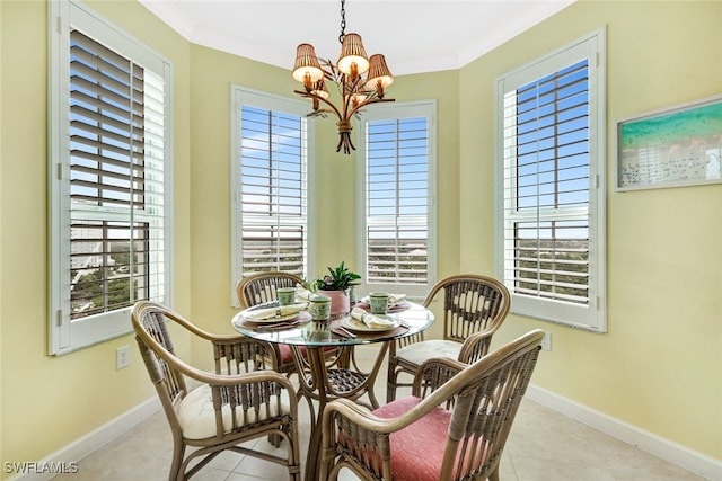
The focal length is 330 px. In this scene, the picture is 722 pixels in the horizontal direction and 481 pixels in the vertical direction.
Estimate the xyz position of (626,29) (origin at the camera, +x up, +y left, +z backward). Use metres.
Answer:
(1.33, -1.68, -2.09)

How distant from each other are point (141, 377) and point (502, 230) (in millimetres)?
3032

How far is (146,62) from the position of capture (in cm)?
237

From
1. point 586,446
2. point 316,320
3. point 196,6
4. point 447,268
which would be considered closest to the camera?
point 316,320

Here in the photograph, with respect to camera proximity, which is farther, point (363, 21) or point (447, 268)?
point (447, 268)

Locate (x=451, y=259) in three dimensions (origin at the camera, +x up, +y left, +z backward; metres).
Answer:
(-0.19, -0.90, -3.27)

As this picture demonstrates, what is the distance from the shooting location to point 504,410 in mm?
1082

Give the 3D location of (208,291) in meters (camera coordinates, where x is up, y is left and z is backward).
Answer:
(-0.45, 1.34, -2.90)

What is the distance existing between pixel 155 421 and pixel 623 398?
3165mm

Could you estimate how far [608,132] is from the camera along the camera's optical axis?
85.8 inches

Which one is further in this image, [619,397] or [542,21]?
[542,21]

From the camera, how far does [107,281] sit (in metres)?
2.09

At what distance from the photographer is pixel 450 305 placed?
2555mm

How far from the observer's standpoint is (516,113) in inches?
109

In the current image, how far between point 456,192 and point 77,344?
122 inches

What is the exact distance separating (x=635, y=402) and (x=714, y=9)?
2277 millimetres

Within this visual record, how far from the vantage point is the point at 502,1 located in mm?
2479

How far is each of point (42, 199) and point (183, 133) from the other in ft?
3.98

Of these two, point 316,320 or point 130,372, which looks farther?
point 130,372

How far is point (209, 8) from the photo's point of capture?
100.0 inches

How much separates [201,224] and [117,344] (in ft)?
3.57

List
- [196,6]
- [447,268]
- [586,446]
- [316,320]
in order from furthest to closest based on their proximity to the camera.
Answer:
[447,268]
[196,6]
[586,446]
[316,320]

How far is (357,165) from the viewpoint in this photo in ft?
11.3
